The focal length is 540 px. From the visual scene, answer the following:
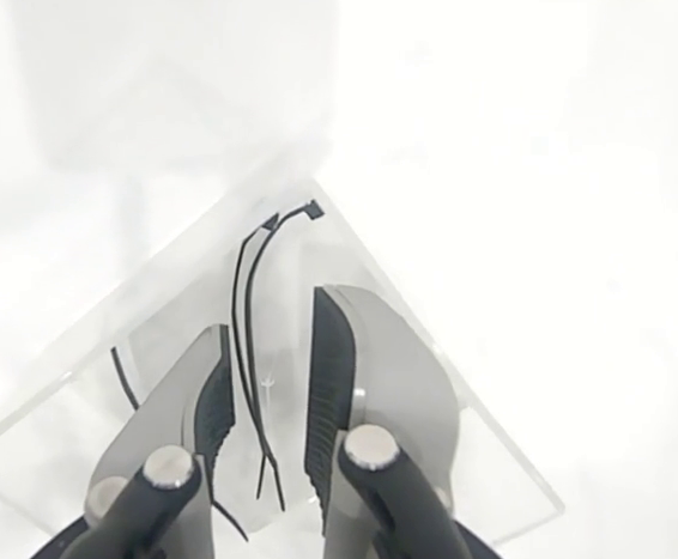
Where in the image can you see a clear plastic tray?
[489, 478]

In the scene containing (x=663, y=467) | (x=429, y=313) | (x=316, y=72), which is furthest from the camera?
(x=663, y=467)

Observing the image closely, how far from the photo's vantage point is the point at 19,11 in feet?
0.362

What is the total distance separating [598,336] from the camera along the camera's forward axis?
16.0 cm

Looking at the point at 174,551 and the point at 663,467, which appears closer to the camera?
the point at 174,551

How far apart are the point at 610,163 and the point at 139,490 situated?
0.129 meters

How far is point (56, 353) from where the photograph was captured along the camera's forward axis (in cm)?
14.1

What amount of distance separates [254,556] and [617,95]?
173 millimetres

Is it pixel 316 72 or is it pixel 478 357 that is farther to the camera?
pixel 478 357

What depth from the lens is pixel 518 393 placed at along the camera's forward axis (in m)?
0.164

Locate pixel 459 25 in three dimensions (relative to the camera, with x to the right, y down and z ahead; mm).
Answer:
(24, -54, 124)

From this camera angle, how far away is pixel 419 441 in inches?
3.73

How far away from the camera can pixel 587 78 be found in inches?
5.21

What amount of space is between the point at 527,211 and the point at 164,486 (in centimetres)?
10.9

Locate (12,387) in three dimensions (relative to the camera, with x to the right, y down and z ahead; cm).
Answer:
(-9.7, 3.2, 14.3)

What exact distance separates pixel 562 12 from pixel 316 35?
0.171 feet

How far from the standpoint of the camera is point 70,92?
0.117 m

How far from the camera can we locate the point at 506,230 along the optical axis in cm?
14.4
